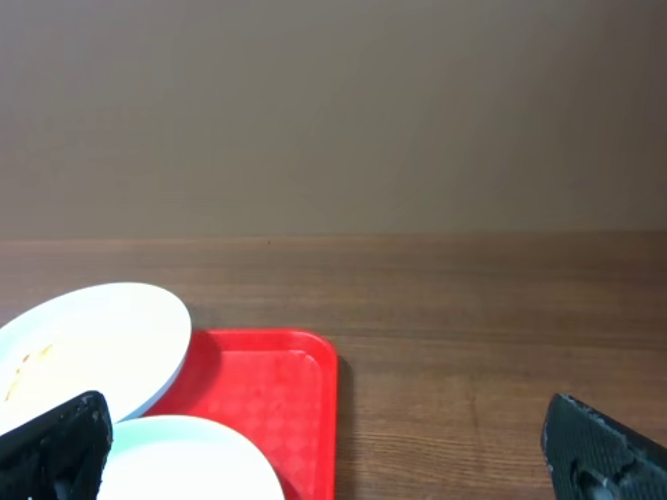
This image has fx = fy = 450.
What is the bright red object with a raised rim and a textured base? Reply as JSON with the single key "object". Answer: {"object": "tray"}
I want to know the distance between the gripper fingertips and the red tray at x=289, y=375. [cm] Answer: Around 28.3cm.
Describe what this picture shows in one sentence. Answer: Two white dishes, one with yellowish-brown marks on it, sit at the left with a red tray on a brown wooden surface in front of a plain grey-beige wall, with dark gripper fingers at the lower edges.
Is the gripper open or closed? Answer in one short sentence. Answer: The gripper is open.
